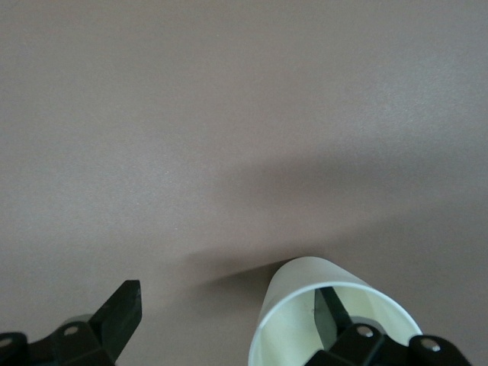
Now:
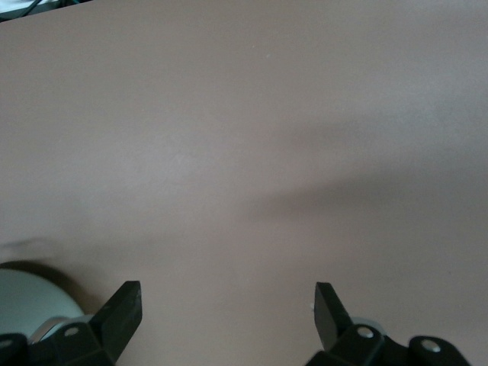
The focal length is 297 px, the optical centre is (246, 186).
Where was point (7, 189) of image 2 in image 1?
out of view
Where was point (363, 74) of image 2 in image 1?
out of view
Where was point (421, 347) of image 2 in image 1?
on the gripper
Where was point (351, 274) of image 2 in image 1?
[378, 196]
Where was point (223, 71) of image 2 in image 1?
out of view
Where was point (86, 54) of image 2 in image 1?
out of view
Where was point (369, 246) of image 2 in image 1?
[405, 139]
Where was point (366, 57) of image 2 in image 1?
out of view
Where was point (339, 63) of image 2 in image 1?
out of view
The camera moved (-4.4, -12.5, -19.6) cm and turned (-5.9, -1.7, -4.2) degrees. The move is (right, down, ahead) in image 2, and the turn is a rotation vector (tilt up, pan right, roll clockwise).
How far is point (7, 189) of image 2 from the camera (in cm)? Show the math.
Same point in image 1: out of view, so can't triangulate
Depth ≈ 40.8 cm
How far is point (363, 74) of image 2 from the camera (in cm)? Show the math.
Same point in image 1: out of view, so can't triangulate
Depth ≈ 36.9 cm
